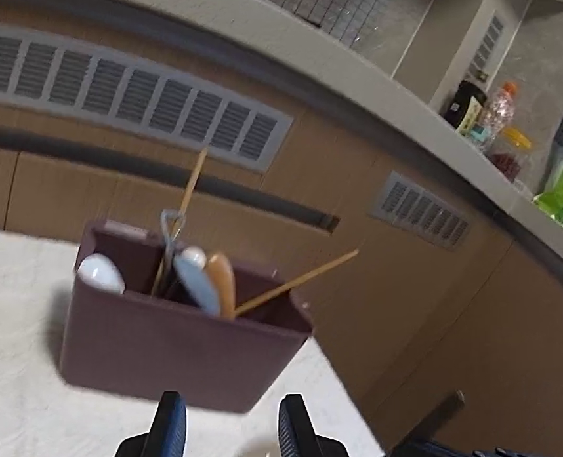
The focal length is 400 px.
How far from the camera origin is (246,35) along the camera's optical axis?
0.384m

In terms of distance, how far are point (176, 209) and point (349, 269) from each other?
0.322 meters

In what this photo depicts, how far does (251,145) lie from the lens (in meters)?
0.483

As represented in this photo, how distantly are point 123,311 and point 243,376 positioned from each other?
0.117 meters

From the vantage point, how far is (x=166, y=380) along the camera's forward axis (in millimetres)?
289

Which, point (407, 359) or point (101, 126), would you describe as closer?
point (101, 126)

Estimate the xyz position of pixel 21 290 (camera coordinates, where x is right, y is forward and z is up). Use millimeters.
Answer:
(-245, 321, -51)

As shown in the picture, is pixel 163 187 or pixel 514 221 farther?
pixel 514 221

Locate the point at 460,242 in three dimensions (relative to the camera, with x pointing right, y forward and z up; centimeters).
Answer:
(37.1, 78.1, -1.6)

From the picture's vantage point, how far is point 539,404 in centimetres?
62.5

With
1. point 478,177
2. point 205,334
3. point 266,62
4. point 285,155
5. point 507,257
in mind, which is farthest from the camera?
point 507,257

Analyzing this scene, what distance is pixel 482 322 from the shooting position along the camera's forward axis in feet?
2.561

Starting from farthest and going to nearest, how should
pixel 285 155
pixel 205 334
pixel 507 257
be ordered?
1. pixel 507 257
2. pixel 285 155
3. pixel 205 334

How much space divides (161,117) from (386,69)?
95.7 cm

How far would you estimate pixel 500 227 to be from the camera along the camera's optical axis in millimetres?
794

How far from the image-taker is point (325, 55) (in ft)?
1.415

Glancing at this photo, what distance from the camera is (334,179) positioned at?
0.563m

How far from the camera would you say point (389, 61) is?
3.788 feet

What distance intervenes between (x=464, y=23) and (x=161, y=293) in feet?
3.742

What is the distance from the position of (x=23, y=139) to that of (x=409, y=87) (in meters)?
1.055

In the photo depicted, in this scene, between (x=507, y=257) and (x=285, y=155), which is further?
(x=507, y=257)

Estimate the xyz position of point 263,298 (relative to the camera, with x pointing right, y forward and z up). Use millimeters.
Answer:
(-16, 361, -63)

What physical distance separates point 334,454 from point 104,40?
0.403 m
